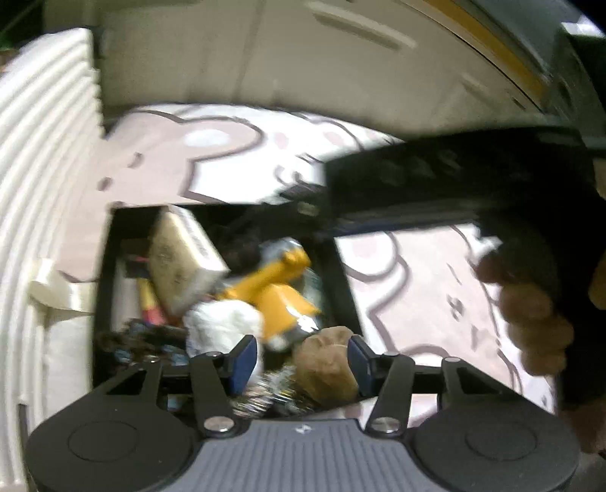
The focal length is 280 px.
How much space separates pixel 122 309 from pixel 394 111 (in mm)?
596

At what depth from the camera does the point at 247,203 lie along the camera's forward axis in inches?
9.16

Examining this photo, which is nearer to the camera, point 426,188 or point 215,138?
point 426,188

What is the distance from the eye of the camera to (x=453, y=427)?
52 mm

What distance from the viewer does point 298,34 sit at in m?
0.339

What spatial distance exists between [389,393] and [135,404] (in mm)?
71

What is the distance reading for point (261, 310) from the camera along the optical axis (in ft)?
0.651

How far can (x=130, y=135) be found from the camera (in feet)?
1.075

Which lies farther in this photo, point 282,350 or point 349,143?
point 349,143

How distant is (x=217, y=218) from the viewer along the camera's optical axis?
0.236 metres

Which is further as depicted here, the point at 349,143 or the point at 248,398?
the point at 349,143

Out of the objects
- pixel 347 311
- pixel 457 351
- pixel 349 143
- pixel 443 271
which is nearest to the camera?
pixel 347 311

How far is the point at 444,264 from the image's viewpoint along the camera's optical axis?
0.362 m

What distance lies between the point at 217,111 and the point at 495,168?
447mm

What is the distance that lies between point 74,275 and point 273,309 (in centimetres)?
20.7

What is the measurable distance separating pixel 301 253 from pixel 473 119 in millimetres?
652

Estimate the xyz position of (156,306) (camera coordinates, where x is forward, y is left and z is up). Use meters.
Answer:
(0.197, 0.110, -0.027)

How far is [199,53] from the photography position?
33.5cm

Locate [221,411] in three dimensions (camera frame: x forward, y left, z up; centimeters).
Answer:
(6.4, 2.0, -3.6)

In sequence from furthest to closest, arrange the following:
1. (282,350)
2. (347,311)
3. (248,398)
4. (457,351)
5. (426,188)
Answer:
(457,351)
(347,311)
(282,350)
(248,398)
(426,188)

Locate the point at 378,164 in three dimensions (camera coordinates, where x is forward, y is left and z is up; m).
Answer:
(0.077, -0.023, 0.031)

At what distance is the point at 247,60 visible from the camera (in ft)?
1.209

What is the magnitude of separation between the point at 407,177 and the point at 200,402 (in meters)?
0.085
